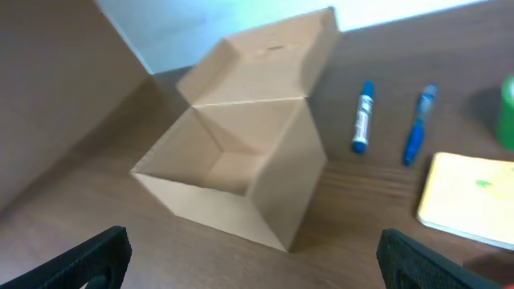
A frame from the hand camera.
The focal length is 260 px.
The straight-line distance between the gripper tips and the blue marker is thirty centimetres.
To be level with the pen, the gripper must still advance twenty-two centimetres.
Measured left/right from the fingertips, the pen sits nineteen centimetres to the right.
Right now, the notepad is twenty-three centimetres from the gripper tips.
